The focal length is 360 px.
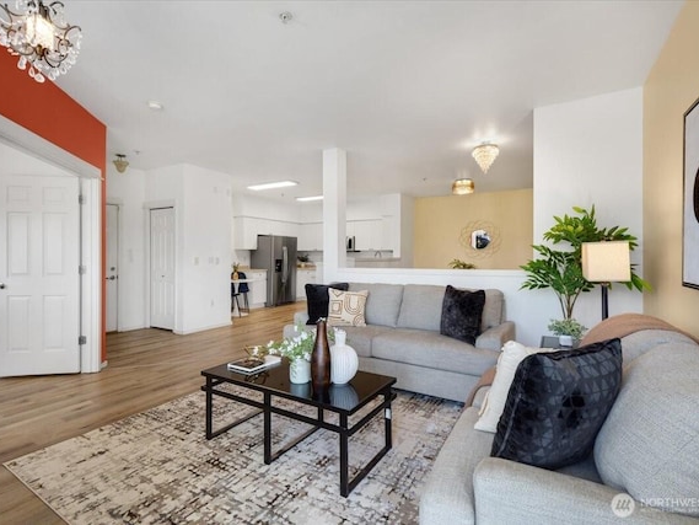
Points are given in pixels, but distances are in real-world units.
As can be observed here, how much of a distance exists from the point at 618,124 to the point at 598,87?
371 mm

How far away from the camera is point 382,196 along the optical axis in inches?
317

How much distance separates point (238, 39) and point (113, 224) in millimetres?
4401

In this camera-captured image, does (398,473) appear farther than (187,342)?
No

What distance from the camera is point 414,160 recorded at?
5.33 meters

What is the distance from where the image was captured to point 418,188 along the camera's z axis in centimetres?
736

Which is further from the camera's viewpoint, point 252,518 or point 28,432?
point 28,432

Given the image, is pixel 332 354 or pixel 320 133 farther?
pixel 320 133

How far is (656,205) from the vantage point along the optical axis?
2715 mm

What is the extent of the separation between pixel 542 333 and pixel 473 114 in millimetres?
2259

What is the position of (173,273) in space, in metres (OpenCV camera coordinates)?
(-2.73, 0.17, 5.49)

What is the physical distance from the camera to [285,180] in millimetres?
6449

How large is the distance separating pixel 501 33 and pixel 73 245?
13.6 ft

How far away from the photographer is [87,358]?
3580mm

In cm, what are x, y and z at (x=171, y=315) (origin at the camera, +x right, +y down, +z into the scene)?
(-281, 83, 556)

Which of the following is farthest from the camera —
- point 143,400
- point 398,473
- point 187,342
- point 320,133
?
point 187,342

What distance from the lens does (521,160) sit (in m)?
5.30

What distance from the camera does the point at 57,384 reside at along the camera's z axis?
10.7ft

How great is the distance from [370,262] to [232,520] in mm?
6168

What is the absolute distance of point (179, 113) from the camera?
354cm

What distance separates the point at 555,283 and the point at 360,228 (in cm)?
597

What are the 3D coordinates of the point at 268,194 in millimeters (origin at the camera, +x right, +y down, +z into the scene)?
(-1832, -1517, 8022)

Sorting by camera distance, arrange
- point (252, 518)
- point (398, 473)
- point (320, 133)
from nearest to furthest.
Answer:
point (252, 518)
point (398, 473)
point (320, 133)
